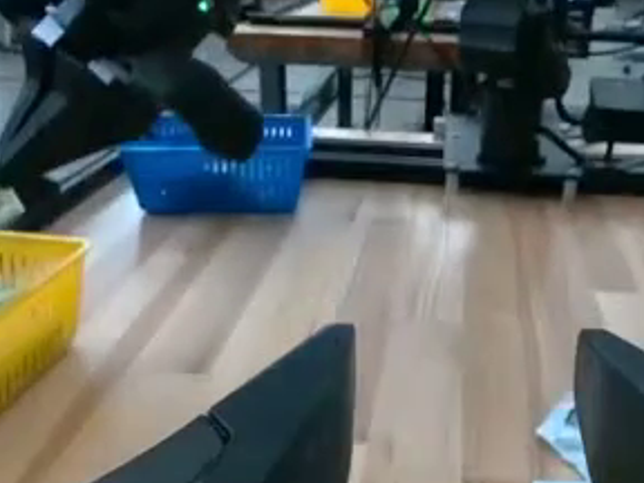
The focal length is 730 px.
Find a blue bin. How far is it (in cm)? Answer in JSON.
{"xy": [191, 182], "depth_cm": 58.8}
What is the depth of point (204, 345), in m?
0.42
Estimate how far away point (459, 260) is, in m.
0.54
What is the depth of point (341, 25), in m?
1.29
